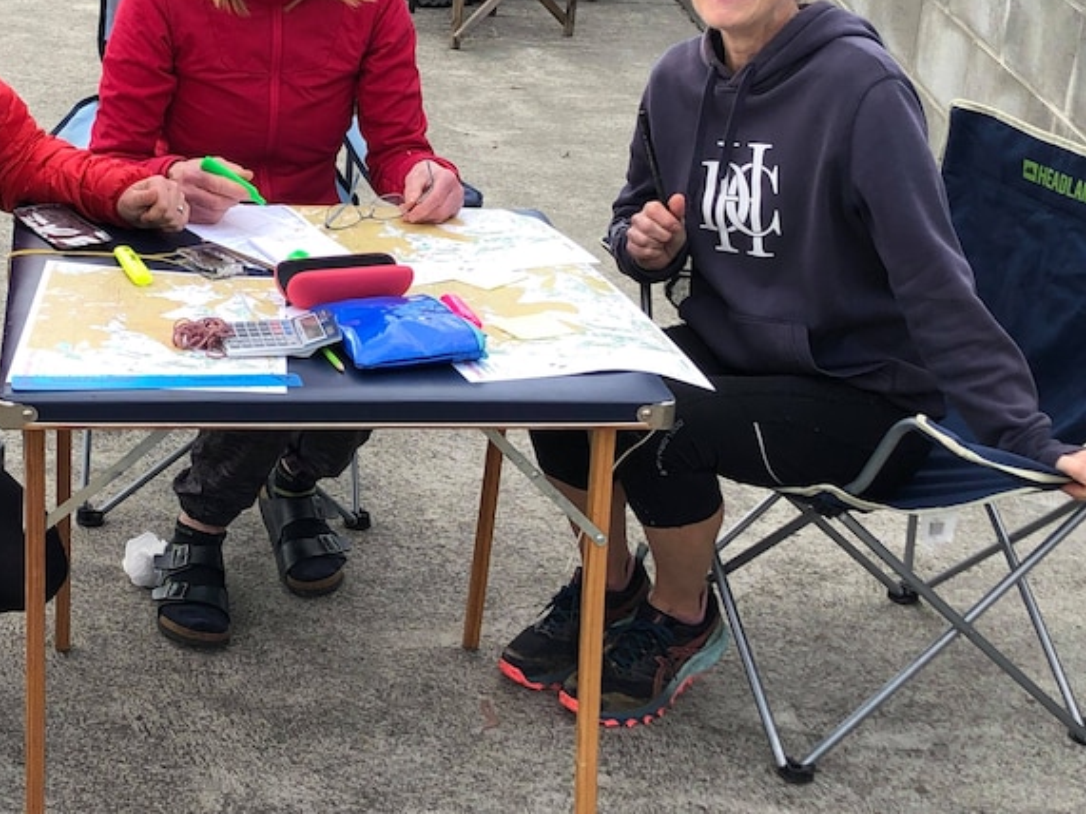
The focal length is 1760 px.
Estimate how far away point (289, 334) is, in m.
2.344
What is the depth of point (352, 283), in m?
2.467
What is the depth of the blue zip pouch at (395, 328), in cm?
230.3
